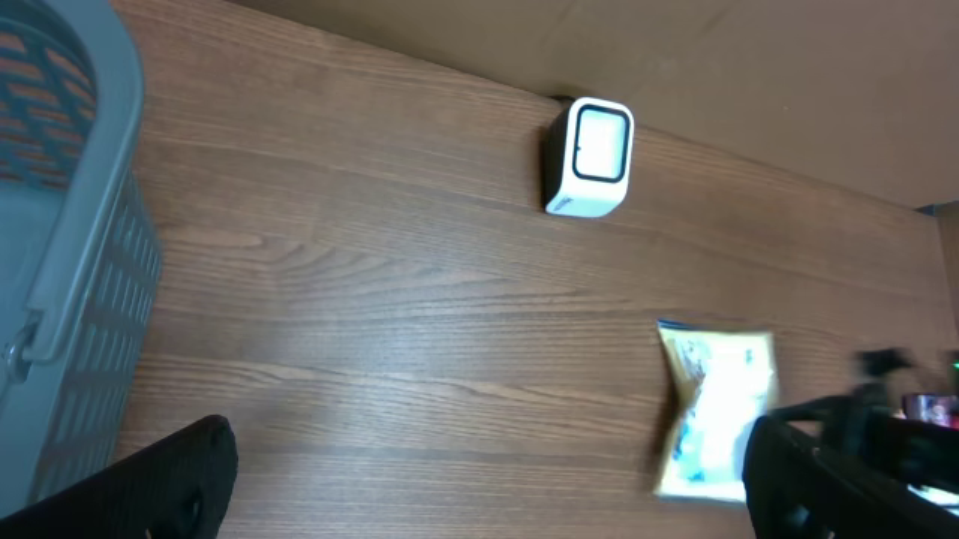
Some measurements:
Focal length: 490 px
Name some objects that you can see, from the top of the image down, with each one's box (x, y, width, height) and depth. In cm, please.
- blue-gray plastic basket: [0, 0, 160, 517], 19.3 cm
- white and black box: [542, 97, 92, 120], 55.6 cm
- white plastic packet: [655, 320, 123, 183], 65.3 cm

